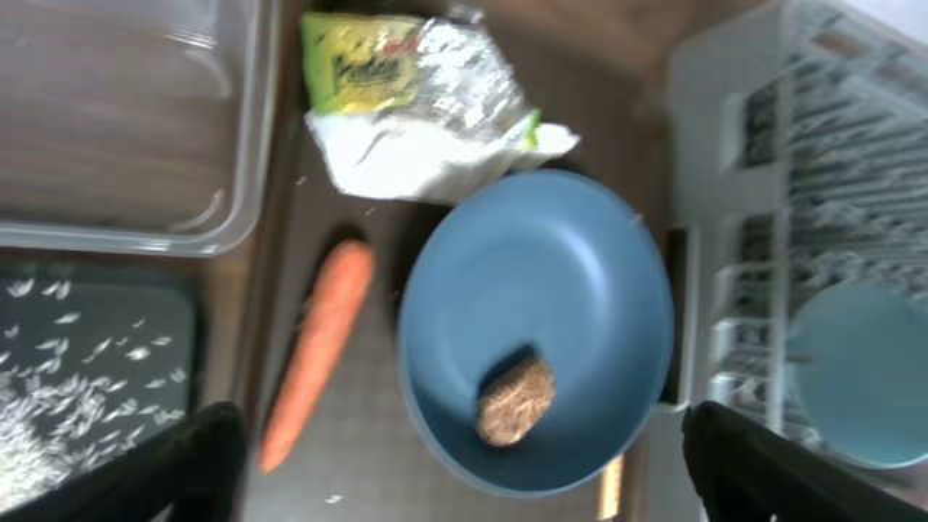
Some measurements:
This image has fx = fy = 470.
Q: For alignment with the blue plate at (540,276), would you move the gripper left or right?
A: right
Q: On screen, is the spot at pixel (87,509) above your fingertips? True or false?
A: false
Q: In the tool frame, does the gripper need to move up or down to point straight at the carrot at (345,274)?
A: down
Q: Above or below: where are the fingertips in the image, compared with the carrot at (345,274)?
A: below
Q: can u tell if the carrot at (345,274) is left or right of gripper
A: left
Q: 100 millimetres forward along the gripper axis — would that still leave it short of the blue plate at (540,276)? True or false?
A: true
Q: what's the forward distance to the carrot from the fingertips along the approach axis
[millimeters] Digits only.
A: 161
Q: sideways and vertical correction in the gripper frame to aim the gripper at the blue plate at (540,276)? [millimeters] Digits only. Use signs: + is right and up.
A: (53, -89)
